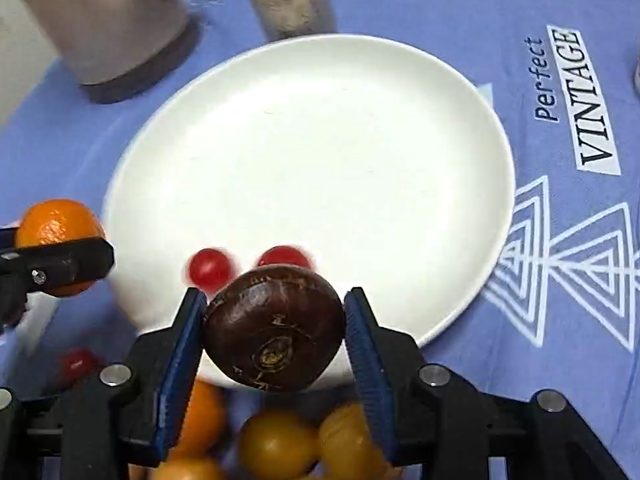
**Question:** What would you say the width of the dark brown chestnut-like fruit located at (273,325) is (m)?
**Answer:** About 0.040 metres.

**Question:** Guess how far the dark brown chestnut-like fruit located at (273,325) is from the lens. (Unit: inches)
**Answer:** About 4.0 inches.

